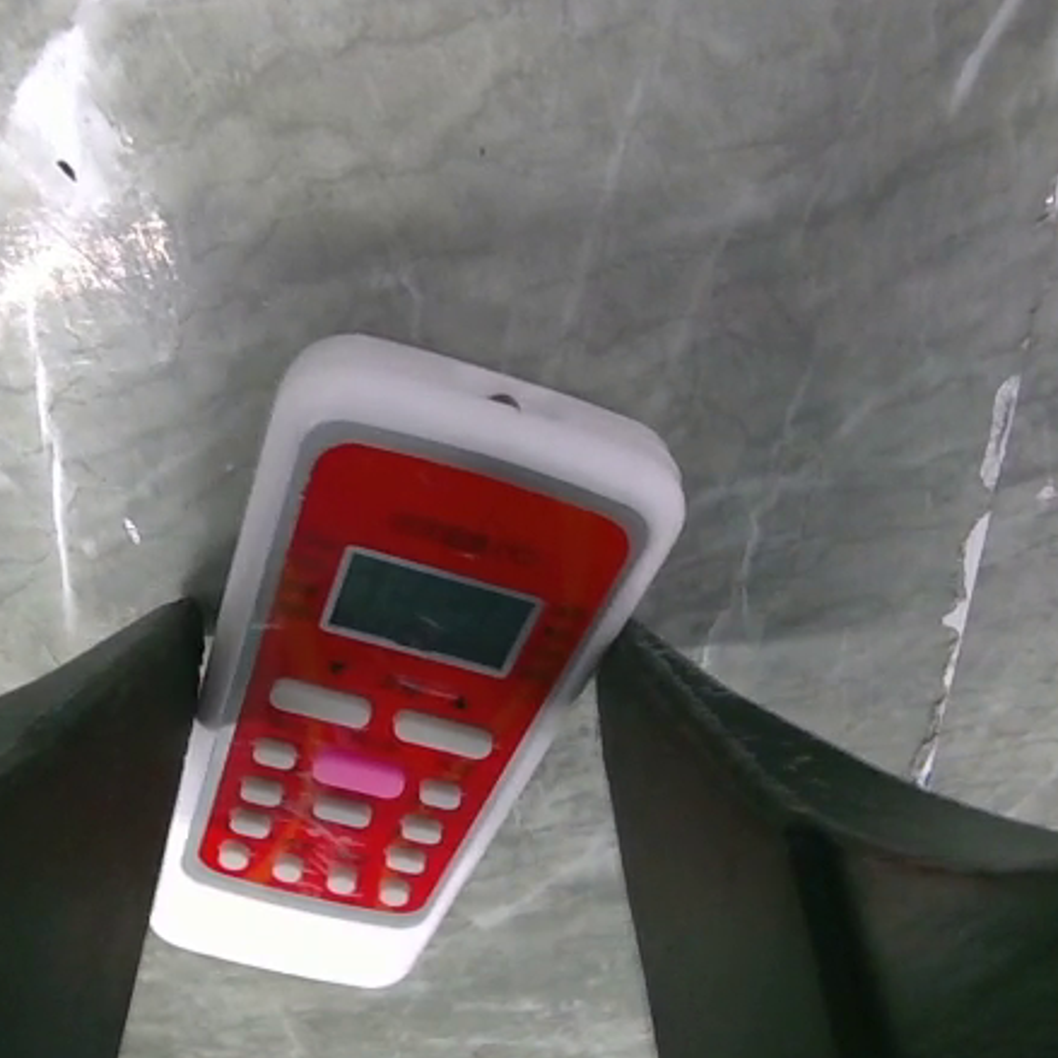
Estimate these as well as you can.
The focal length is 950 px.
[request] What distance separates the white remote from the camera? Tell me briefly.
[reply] Along the camera's viewing axis, the white remote is 12 centimeters out.
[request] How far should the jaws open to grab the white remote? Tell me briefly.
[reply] For the white remote, the width is 5 centimeters.
